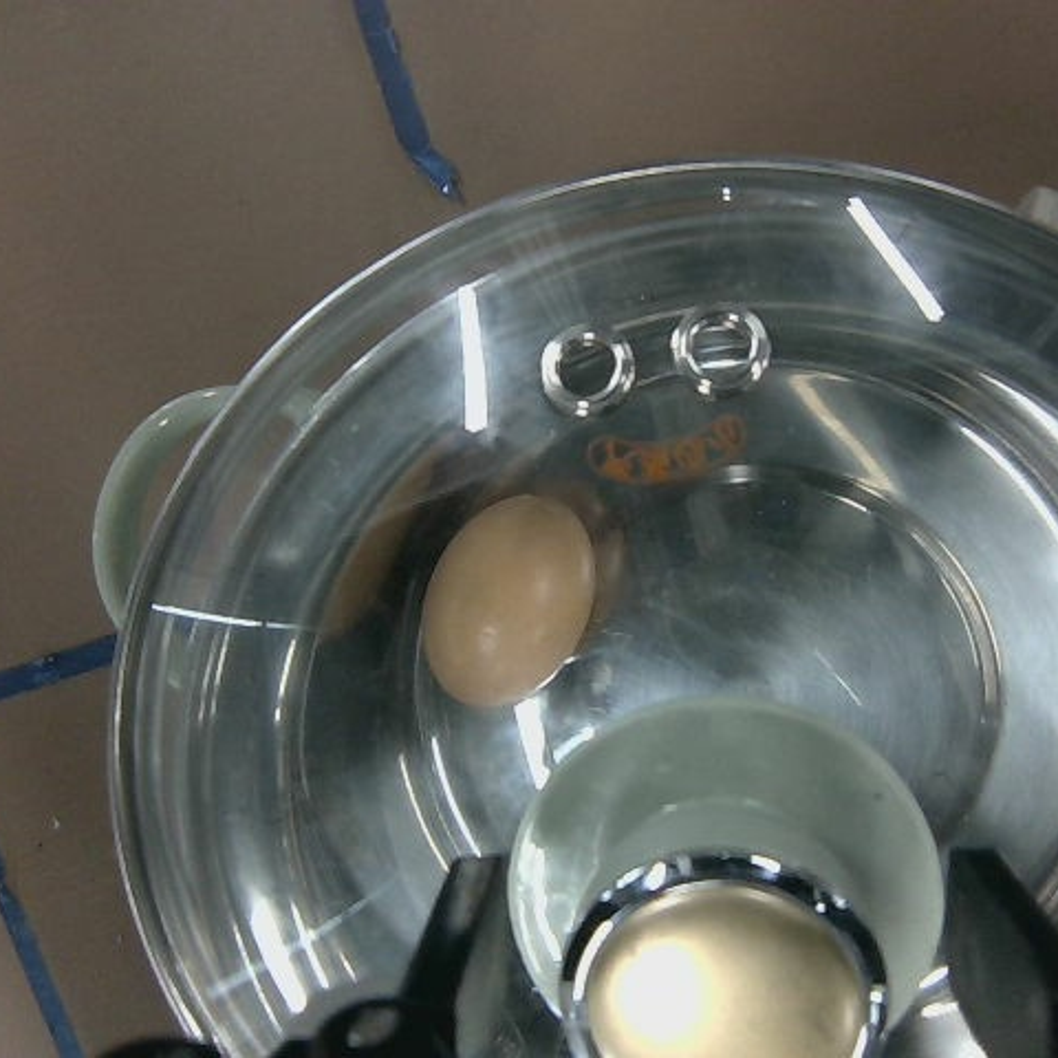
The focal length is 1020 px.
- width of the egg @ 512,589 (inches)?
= 1.6
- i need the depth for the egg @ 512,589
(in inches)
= 9.6
